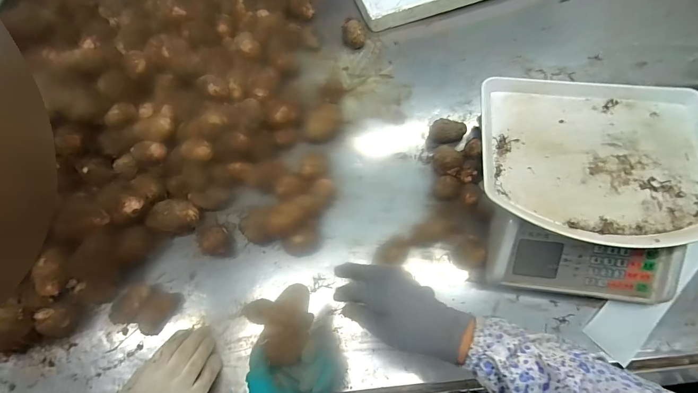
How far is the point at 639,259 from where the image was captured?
1.397 ft

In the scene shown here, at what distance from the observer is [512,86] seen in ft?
1.519

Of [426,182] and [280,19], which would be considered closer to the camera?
[426,182]

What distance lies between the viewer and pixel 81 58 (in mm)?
459

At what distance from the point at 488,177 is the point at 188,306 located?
19.39 inches

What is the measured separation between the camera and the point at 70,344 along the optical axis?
1.606 feet

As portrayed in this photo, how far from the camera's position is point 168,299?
1.622 feet

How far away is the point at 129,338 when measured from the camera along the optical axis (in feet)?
1.592

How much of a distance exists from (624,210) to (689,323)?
22.6 centimetres

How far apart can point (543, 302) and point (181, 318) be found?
21.96 inches

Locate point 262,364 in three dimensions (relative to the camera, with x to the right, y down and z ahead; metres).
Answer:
(-0.094, 0.182, 0.339)

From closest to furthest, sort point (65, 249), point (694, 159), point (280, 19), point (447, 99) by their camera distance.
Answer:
point (694, 159) < point (65, 249) < point (447, 99) < point (280, 19)

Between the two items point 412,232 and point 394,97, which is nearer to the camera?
point 412,232

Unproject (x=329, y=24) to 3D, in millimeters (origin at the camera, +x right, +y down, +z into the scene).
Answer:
(-43, -380, 691)

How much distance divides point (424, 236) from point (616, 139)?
0.961 ft

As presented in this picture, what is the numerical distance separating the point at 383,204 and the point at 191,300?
0.348 meters

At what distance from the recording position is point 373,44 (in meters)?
0.673

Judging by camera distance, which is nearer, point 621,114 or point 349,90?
point 621,114

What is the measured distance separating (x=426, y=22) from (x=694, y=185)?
537mm

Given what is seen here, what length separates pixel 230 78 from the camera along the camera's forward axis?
0.549 metres

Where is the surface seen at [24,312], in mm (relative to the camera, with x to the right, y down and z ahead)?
(-467, 167, 451)

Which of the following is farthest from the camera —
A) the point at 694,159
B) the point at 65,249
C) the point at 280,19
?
the point at 280,19

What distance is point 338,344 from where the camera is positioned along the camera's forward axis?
1.507 feet
